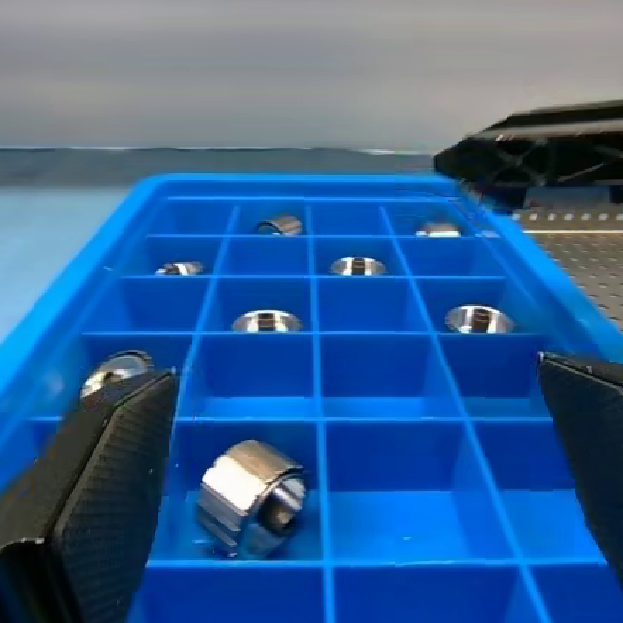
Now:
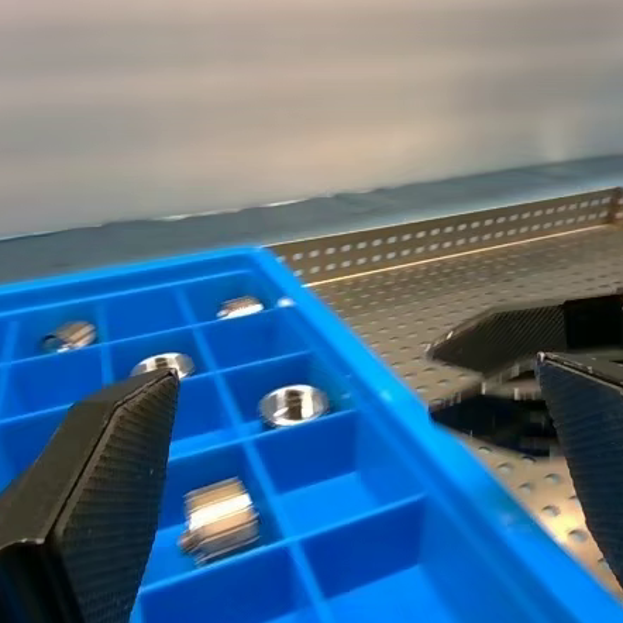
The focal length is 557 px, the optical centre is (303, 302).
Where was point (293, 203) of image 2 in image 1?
hidden
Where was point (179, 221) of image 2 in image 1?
[381, 156]
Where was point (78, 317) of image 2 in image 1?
[289, 213]
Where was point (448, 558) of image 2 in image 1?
hidden
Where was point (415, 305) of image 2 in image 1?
[619, 272]
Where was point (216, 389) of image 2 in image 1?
[408, 293]
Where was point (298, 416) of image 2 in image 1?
[482, 332]
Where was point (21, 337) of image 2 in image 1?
[242, 219]
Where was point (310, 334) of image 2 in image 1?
[510, 264]
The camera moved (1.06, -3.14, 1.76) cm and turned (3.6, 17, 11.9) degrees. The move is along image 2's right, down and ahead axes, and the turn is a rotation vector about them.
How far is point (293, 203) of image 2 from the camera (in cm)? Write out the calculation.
Match in image 1: hidden, so can't triangulate
Estimated depth ~ 64.7 cm
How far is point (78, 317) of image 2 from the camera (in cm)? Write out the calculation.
Match in image 1: (289, 213)
Lens distortion: small
Corrected for the turn = (289, 213) rotated by (-3.6, -17, -11.9) degrees = (103, 267)
Shift in y = 267 - 317 = -50 px
Pixels from centre = 267 - 302 = -35 px
Depth = (focal length * move down - pixels from centre * move ahead) / shift = (557 * (-3.14) - (-35) * 1.76) / (-50) = (-1748.98 - (-61.6)) / (-50) = -1687.38 / (-50) = 33.7 cm
